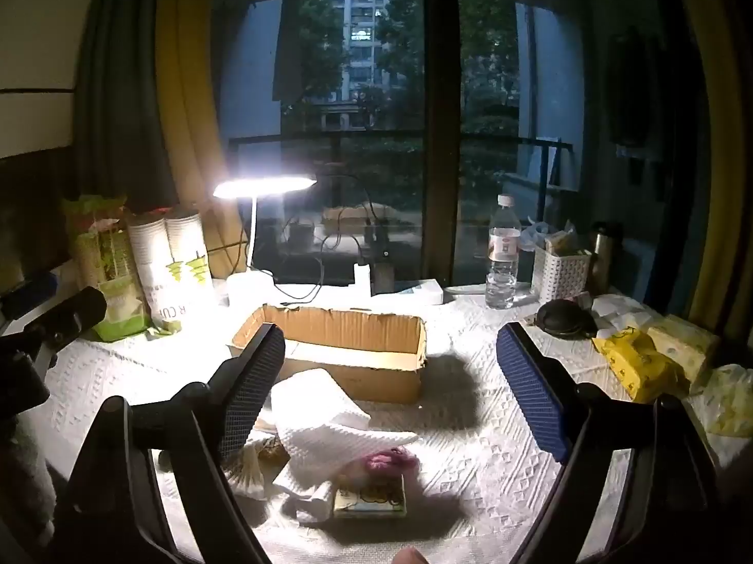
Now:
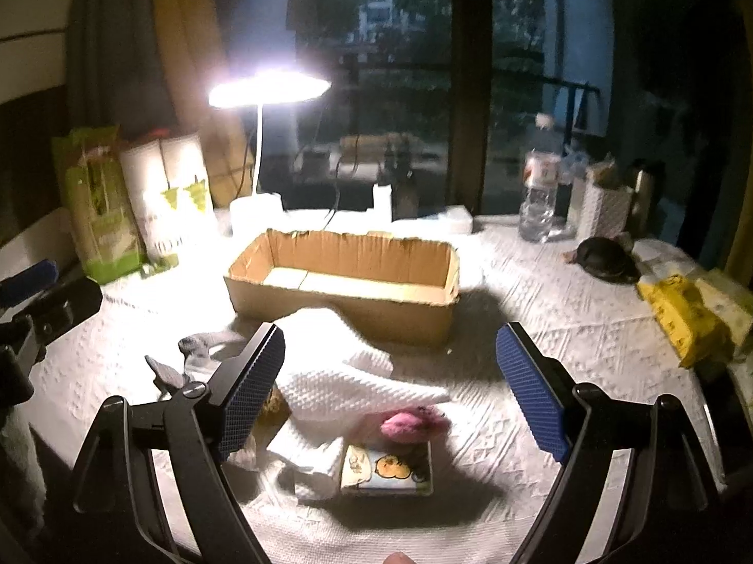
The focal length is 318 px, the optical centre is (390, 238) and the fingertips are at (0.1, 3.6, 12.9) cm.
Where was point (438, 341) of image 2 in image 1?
[410, 399]
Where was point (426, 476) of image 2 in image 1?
[400, 501]
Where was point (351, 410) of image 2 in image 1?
[340, 453]
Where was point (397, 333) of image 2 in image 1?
[375, 393]
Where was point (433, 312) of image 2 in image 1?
[404, 376]
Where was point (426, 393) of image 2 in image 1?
[400, 437]
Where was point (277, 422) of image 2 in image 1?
[280, 463]
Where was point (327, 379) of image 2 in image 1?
[320, 430]
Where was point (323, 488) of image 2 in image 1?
[319, 512]
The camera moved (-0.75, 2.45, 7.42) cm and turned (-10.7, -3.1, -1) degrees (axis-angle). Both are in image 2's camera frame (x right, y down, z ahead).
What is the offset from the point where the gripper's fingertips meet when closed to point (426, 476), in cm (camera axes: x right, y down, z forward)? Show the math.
Match in image 1: (400, 501)
Lens distortion: too large to triangulate
Depth ≈ 17.5 cm
Right of the camera ≈ 2.5 cm
Down from the camera ≈ 16.7 cm
Offset = (right, down, depth) − fingertips = (2.5, 16.7, 17.5) − (0.1, 3.6, 12.9) = (2.4, 13.1, 4.6) cm
Between the fingers? no
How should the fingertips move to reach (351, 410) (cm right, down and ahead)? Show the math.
Match in image 1: (340, 453)
Lens distortion: too large to triangulate
Depth ≈ 20.5 cm
Right of the camera ≈ -2.8 cm
Down from the camera ≈ 12.5 cm
Offset = (right, down, depth) − fingertips = (-2.8, 12.5, 20.5) − (0.1, 3.6, 12.9) = (-2.9, 8.9, 7.6) cm
Between the fingers? no
